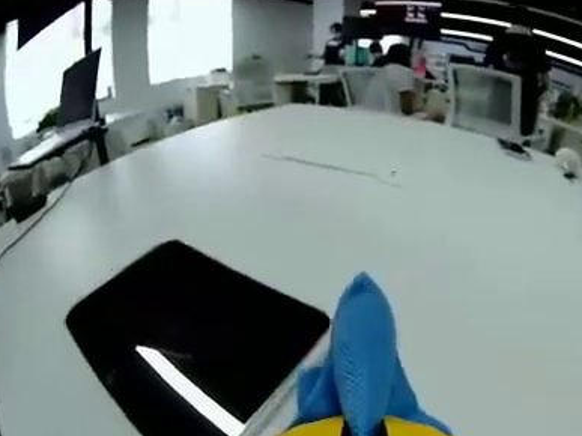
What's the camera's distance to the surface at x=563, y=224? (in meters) Approx. 0.355 m.
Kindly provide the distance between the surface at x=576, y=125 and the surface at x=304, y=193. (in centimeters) Approx. 302.8 cm.
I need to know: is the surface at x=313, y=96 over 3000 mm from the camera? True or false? True.
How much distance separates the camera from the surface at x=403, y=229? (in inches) Approx. 13.7 in.
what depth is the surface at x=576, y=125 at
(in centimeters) Approx. 194.3 cm.
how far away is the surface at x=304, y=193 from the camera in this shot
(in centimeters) Approx. 45.0 cm.
